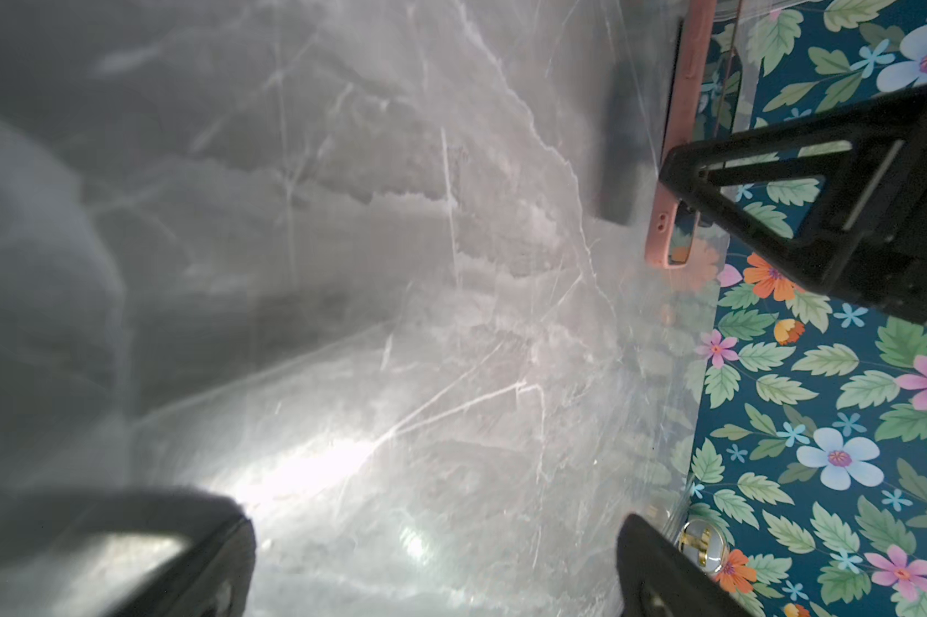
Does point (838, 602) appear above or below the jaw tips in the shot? below
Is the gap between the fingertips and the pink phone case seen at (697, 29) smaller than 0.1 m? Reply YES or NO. NO
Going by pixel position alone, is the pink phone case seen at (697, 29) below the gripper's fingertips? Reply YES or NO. NO
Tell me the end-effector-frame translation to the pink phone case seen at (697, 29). 0.139 m to the right, 0.131 m up and 0.175 m forward
